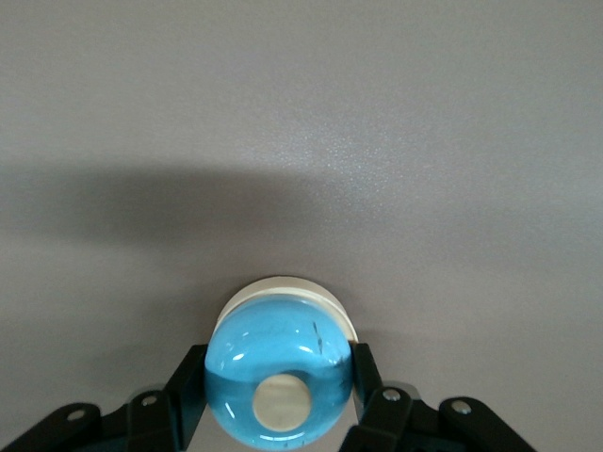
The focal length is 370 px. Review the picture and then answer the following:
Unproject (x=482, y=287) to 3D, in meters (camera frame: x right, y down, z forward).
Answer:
(0.084, 0.028, 0.170)

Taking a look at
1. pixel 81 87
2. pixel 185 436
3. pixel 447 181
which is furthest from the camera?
pixel 447 181

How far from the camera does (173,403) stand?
117 millimetres

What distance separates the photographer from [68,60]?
140mm

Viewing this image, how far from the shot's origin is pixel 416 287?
0.167 meters

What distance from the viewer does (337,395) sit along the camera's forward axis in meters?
0.129

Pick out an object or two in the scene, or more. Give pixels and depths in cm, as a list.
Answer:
- blue bell [278,371]: 12.3 cm

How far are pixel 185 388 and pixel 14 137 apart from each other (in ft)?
0.384

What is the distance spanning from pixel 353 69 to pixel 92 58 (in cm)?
10.4

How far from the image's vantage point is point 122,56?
0.142m

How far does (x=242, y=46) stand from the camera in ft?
0.480

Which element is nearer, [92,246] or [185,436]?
[185,436]

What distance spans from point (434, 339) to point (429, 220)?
56 millimetres

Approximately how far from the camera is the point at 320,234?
6.25 inches

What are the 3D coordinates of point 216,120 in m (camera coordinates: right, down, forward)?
(-0.036, -0.044, 0.149)

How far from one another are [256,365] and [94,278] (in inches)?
3.17

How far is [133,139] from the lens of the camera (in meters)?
0.146

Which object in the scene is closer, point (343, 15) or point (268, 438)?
point (268, 438)
